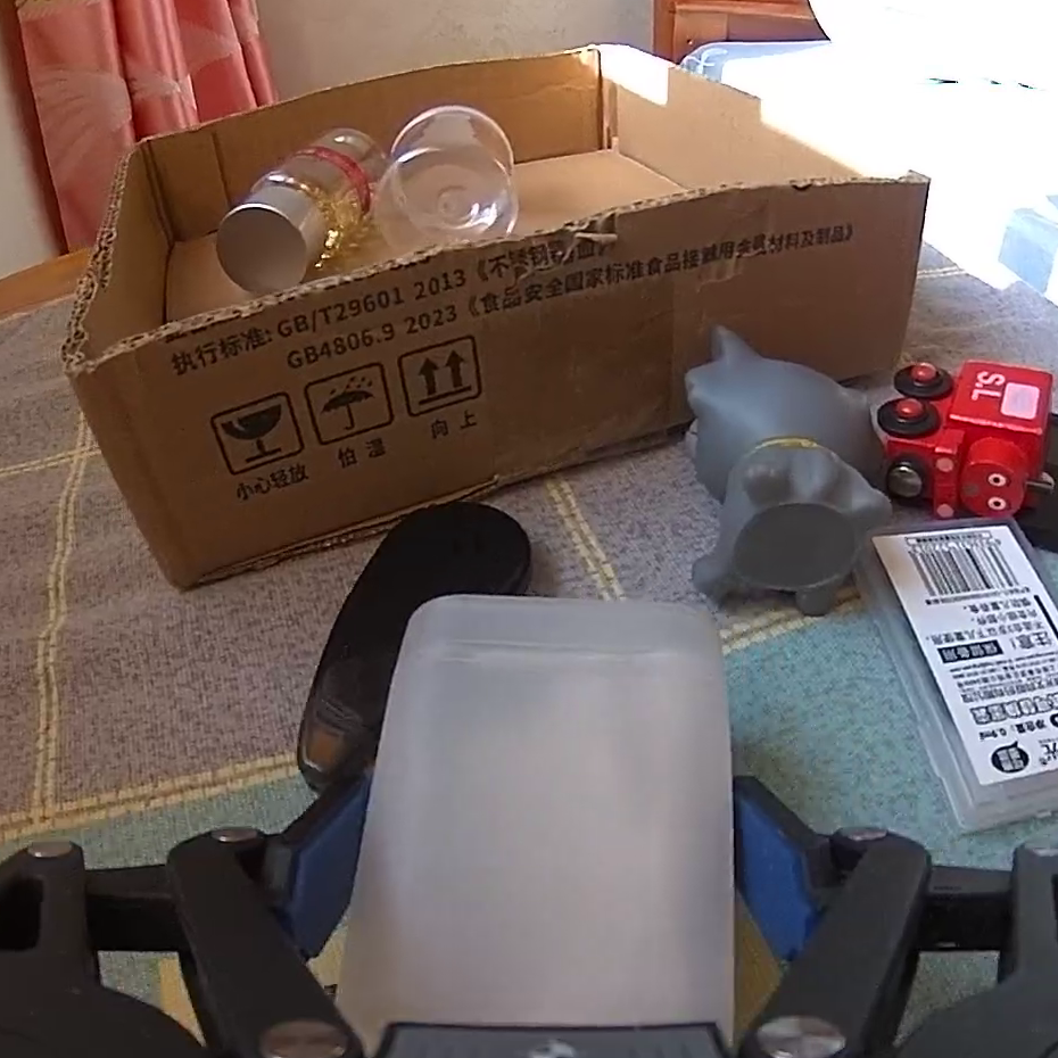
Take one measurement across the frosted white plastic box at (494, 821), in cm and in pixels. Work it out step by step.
Physical span ≈ 5.2 cm
Edge pixels: (366, 821), (732, 821)
Apparent span = 732 - 366 = 366 px
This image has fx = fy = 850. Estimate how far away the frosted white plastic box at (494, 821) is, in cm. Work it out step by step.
Distance from the camera = focal length × physical span / apparent span = 850 × 5.2 / 366 = 12.1 cm
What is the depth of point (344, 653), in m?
0.188
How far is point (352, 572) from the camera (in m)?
0.227
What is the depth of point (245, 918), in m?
0.078
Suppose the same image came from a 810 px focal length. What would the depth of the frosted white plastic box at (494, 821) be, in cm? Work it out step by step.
Distance from the camera = focal length × physical span / apparent span = 810 × 5.2 / 366 = 11.5 cm
